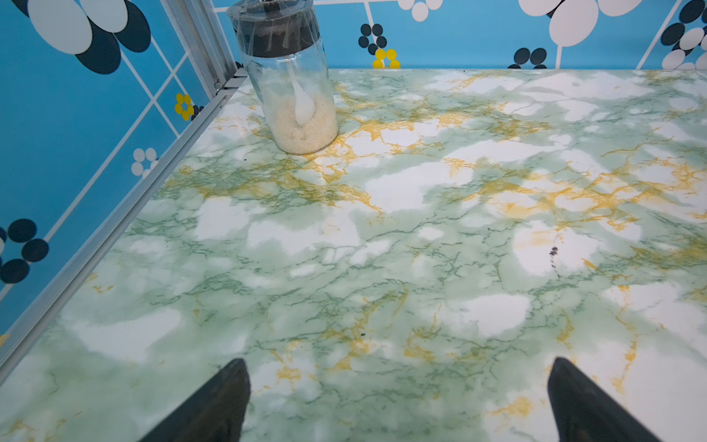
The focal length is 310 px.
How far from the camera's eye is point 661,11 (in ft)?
0.980

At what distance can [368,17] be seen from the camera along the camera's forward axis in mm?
377

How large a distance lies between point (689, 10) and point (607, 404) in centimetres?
49.2

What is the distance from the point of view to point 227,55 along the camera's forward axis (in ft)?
1.442

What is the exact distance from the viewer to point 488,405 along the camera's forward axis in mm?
152

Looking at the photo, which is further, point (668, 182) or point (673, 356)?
point (668, 182)

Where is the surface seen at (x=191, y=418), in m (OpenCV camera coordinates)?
(-0.038, 0.044, 0.084)

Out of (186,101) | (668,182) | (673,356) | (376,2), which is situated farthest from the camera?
(186,101)

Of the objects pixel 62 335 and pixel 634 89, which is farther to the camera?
pixel 634 89

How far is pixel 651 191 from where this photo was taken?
20.9 centimetres

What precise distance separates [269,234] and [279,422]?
0.116 m

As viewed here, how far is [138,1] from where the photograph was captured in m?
0.349

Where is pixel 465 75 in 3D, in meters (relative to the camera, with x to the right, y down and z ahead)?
(0.137, -0.166, 0.345)

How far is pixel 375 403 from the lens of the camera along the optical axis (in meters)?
0.163

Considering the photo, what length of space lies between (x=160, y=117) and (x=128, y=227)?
0.567ft

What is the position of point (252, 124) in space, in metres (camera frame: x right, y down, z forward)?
(-0.103, -0.097, 0.335)

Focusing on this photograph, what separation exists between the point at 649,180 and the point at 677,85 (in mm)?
175

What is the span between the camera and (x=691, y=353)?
14.5 cm

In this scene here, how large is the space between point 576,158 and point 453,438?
0.744 ft

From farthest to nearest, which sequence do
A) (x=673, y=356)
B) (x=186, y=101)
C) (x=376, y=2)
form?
(x=186, y=101), (x=376, y=2), (x=673, y=356)

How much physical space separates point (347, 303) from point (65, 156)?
28.7 centimetres

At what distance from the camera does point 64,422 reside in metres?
0.186

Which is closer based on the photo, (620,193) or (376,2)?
(620,193)
